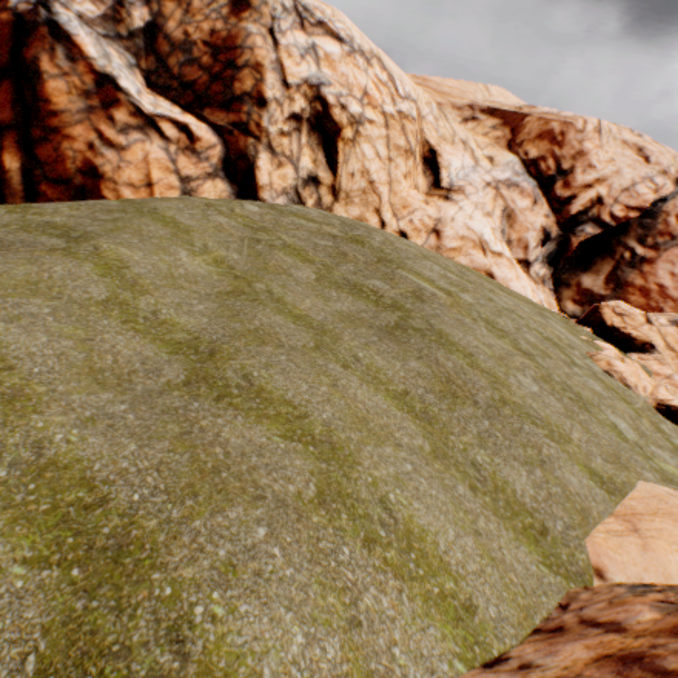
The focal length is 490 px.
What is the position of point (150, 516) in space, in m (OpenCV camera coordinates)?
(-1.92, 1.80, 5.19)

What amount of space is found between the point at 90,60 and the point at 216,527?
20938mm

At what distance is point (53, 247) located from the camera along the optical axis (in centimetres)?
1182

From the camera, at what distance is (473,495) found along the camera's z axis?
26.2 feet

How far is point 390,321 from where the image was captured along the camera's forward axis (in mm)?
12851

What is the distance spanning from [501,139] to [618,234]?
1133cm

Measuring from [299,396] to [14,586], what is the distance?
450 centimetres

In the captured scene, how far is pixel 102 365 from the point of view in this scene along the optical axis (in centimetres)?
788

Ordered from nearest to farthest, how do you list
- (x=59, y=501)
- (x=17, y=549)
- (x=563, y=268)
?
1. (x=17, y=549)
2. (x=59, y=501)
3. (x=563, y=268)

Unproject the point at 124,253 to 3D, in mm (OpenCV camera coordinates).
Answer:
(-5191, -2102, 11992)

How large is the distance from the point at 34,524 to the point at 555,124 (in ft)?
125

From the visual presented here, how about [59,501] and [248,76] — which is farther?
[248,76]

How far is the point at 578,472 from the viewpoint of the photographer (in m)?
9.87

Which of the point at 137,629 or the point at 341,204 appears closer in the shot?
the point at 137,629

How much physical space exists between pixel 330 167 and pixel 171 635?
2241 centimetres

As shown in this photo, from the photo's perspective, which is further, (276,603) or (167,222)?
(167,222)

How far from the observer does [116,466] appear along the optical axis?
584 cm

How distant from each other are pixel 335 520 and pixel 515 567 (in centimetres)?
307

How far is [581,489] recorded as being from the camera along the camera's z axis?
9.46 metres

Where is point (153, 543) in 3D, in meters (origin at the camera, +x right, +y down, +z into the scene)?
(-1.78, 1.95, 4.91)

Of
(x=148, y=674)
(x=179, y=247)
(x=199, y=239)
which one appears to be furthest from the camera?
(x=199, y=239)

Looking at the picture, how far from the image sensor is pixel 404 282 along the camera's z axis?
15.4 meters

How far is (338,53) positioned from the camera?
2360 centimetres
